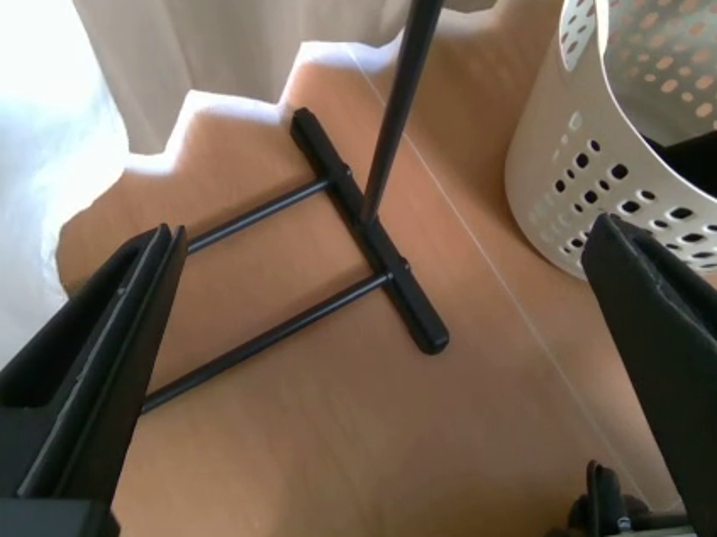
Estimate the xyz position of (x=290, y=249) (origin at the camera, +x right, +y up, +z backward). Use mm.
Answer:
(-92, 26, -774)

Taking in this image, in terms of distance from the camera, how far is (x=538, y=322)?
30.24 inches

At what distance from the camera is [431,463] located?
2.283 feet

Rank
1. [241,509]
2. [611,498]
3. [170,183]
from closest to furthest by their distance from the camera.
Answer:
1. [611,498]
2. [241,509]
3. [170,183]

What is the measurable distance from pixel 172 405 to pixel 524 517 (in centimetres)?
45.9

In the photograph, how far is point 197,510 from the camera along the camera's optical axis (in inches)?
25.94

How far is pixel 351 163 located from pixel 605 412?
0.49 m

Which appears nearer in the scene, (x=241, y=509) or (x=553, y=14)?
(x=241, y=509)

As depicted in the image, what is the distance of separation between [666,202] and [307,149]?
480mm

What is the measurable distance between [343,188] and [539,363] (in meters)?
0.36

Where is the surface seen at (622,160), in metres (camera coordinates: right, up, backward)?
(0.245, 0.100, -0.515)

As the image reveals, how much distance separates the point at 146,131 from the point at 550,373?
621mm

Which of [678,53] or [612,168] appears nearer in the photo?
[612,168]

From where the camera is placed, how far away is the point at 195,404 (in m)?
0.70

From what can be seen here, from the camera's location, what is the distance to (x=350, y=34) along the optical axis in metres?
0.83

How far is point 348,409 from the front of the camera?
71.0cm

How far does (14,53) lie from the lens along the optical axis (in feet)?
1.02

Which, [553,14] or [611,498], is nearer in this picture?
[611,498]

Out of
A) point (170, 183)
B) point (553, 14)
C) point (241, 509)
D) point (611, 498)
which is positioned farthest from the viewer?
point (553, 14)

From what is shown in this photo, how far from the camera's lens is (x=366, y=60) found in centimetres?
88.5

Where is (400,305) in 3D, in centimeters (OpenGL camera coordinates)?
(5.9, -5.0, -74.4)

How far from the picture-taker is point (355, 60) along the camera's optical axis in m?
0.88

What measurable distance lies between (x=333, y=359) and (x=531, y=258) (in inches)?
12.58
